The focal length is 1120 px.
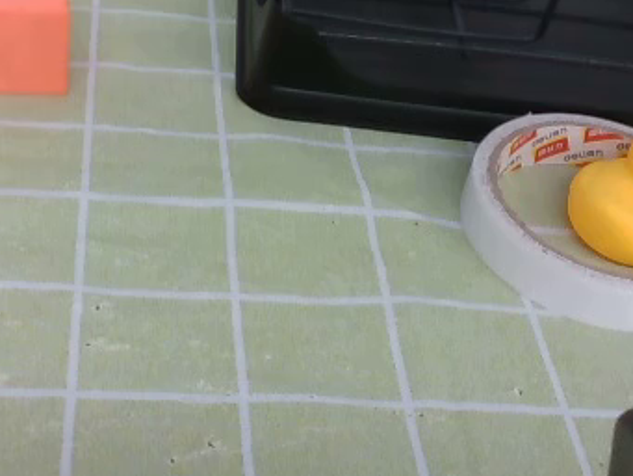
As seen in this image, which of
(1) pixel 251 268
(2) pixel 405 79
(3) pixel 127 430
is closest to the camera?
(3) pixel 127 430

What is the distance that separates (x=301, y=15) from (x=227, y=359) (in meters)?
0.16

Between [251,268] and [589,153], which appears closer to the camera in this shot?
[251,268]

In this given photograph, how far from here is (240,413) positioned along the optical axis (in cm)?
32.6

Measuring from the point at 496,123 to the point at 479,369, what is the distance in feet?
0.43

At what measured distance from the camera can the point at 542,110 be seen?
0.45 meters

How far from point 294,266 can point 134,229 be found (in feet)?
0.18

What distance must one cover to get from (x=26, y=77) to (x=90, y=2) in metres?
0.08

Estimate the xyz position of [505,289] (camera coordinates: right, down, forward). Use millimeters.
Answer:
(65, 17, 390)

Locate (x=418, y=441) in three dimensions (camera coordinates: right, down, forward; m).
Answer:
(0.030, 0.059, 0.331)

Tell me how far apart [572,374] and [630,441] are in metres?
0.26

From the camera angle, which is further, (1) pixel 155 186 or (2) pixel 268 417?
(1) pixel 155 186

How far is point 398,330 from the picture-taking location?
364 mm

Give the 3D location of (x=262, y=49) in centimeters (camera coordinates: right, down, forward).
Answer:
(-2.1, -7.4, 43.8)

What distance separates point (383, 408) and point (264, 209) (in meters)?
0.09

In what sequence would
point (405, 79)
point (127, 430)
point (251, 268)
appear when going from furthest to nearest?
1. point (405, 79)
2. point (251, 268)
3. point (127, 430)

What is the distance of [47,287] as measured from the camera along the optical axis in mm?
352

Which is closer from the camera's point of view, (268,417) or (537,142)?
(268,417)

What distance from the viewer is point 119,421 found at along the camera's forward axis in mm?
316

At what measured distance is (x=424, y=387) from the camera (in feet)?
1.14

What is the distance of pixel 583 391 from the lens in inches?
14.12

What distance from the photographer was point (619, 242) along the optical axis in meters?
0.40

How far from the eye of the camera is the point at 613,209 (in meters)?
0.40
